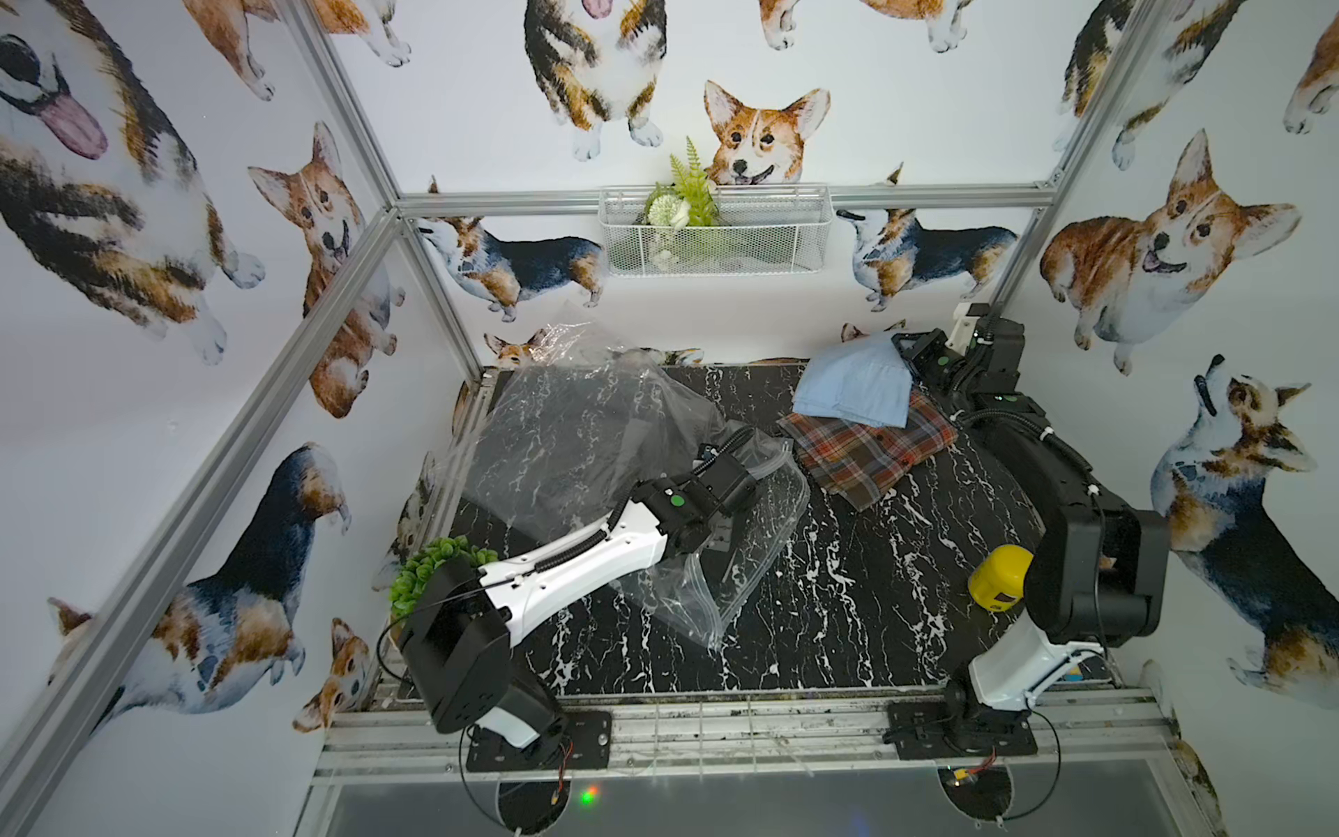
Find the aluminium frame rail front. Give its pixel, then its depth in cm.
(1124, 729), 77.7 cm
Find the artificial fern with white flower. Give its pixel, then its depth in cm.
(678, 212), 82.9 cm
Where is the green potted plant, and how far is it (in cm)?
(456, 549), 75.9 cm
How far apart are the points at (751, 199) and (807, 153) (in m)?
0.12
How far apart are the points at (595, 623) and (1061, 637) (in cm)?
65.2
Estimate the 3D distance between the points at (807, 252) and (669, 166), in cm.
31.5
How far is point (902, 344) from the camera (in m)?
0.86
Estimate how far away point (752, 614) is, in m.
0.87
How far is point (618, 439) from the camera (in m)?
1.10
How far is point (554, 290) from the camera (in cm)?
110.9
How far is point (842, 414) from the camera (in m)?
0.94
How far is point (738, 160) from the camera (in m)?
0.92
